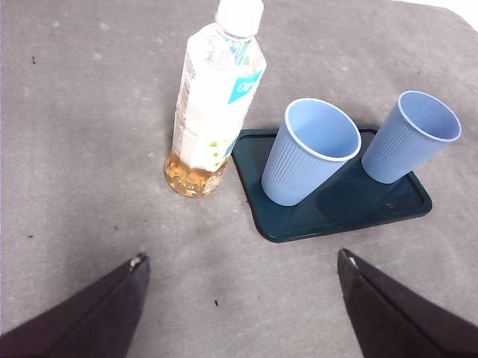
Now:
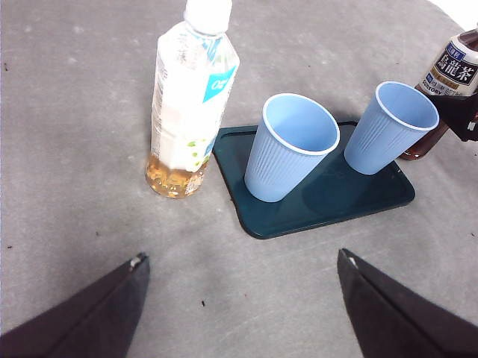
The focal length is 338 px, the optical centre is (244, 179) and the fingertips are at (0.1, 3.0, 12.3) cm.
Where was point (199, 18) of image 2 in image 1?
[230, 20]
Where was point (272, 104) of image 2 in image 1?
[295, 108]
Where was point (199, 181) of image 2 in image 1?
[217, 181]
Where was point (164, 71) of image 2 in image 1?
[192, 72]
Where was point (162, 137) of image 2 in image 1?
[185, 136]
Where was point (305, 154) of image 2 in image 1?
[325, 159]
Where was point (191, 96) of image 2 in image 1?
[216, 97]
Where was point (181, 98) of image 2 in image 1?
[206, 99]
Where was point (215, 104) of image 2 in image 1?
[239, 105]
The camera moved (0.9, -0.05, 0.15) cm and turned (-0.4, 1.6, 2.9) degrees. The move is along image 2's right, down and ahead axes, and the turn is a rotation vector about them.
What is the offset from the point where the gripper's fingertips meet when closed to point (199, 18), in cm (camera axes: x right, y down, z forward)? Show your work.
Match in image 1: (230, 20)
Lens distortion: small
Corrected for the turn = (230, 20) rotated by (0.4, -1.6, -2.9) degrees = (212, 18)
Shift in x = 212 - 199 = 13 px
Pixels from centre = 212 - 244 = -32 px
Depth = (focal length · move right - pixels from centre · move ahead) / shift = (338 · 0.9 - (-32) · 0.15) / 13 = (304.2 - (-4.8)) / 13 = 309 / 13 = 23.8 cm
Right of the camera = (x - centre x) · depth / focal length = (199 - 244) · 23.8 / 338 = -3.2 cm
Down from the camera = (y - centre y) · depth / focal length = (18 - 179) · 23.8 / 338 = -11.3 cm
From the fingertips = (right, down, depth) - fingertips = (-3.2, -11.3, 23.8) - (0.1, 3.0, 12.3) = (-3.3, -14.3, 11.5) cm
Between the fingers? no
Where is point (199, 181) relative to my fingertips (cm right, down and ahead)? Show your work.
Match in image 1: (217, 181)
Lens distortion: small
Corrected for the turn = (217, 181) rotated by (0.4, -1.6, -2.9) degrees = (208, 180)
Shift in x = 208 - 199 = 9 px, too small to triangulate
Depth by eye ≈ 37.4 cm
Right of the camera = (x - centre x) · depth / focal length = (199 - 244) · 37.4 / 338 = -5.0 cm
Down from the camera = (y - centre y) · depth / focal length = (181 - 179) · 37.4 / 338 = 0.2 cm
From the fingertips = (right, down, depth) - fingertips = (-5.0, 0.2, 37.4) - (0.1, 3.0, 12.3) = (-5.1, -2.8, 25.1) cm
Between the fingers? no
